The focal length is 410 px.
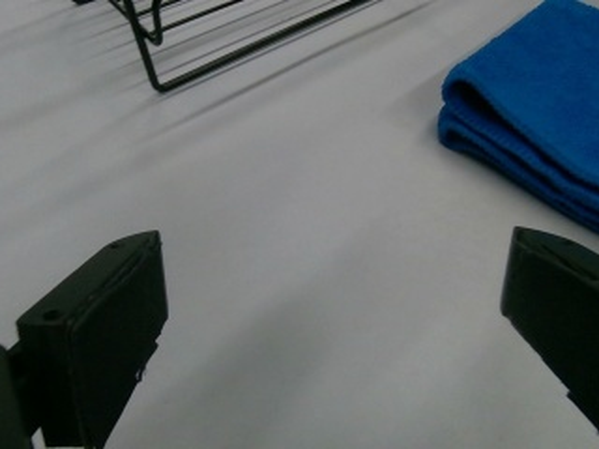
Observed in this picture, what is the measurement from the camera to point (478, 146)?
0.631 ft

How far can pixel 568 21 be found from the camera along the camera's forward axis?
0.23 m

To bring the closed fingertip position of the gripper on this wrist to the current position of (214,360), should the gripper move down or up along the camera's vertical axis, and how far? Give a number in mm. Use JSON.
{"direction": "down", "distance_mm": 41}

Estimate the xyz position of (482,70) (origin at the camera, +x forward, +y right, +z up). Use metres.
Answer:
(0.198, 0.089, 0.075)

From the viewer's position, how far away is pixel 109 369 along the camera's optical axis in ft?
0.23

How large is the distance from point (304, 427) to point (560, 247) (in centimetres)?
9.2

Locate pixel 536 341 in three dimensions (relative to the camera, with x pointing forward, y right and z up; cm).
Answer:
(8.6, 5.0, -2.5)

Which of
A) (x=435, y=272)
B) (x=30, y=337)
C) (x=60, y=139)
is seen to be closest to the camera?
(x=30, y=337)

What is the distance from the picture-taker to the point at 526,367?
145mm

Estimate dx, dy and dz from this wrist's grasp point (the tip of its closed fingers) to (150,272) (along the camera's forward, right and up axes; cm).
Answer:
(-3.1, -3.9, -0.3)

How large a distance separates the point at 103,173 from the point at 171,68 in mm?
78

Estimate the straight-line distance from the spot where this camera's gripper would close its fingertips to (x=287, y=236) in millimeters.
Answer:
58

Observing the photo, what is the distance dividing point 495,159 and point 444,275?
66 millimetres

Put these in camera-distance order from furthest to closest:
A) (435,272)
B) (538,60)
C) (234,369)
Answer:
(538,60) → (435,272) → (234,369)

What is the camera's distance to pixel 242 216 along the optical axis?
173 mm

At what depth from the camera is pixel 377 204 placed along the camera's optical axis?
0.590ft

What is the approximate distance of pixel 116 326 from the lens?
0.07 metres

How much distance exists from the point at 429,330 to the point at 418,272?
0.02 metres

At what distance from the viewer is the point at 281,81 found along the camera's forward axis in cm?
22.1

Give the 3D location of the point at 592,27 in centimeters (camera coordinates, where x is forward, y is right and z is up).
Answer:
(23.3, 16.7, 11.3)

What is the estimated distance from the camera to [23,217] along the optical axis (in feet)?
0.55

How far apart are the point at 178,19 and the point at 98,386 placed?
0.24 meters

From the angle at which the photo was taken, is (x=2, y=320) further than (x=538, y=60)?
No

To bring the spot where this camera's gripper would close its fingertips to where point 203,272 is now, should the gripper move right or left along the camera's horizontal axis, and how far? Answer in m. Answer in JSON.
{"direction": "left", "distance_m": 0.046}

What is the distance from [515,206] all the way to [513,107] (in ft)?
0.15

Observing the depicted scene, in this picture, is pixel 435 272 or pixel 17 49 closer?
pixel 435 272

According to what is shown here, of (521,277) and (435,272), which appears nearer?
(521,277)
